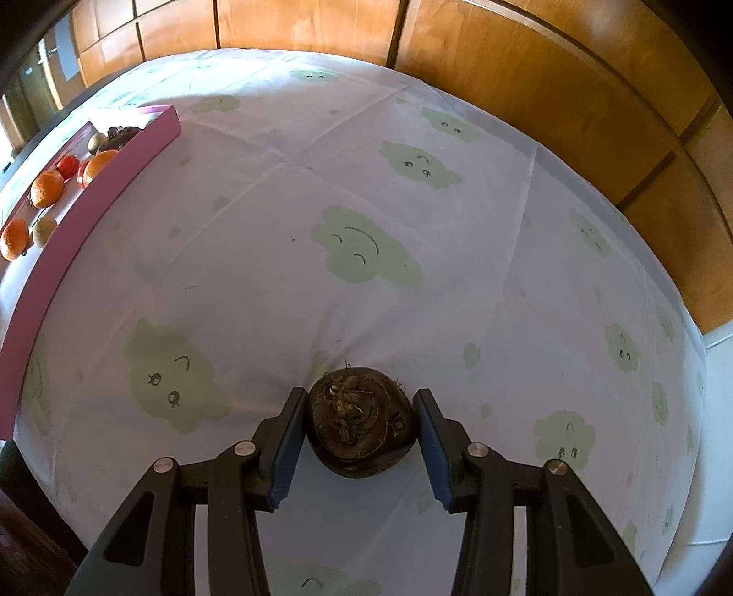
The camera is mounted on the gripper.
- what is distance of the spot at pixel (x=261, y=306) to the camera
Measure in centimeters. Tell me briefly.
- I'd say 13.3 cm.
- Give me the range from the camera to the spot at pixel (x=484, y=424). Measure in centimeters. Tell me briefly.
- 12.9 cm or so.
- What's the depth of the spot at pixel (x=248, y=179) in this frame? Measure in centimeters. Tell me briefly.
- Around 16.0 cm.
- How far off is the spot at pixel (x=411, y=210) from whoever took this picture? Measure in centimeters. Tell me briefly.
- The camera is 17.0 cm from the spot at pixel (x=411, y=210).
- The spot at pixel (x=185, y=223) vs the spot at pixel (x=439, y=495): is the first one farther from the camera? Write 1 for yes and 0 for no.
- 1
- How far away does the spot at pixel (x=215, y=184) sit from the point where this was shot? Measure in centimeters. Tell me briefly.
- That's 15.4 cm.
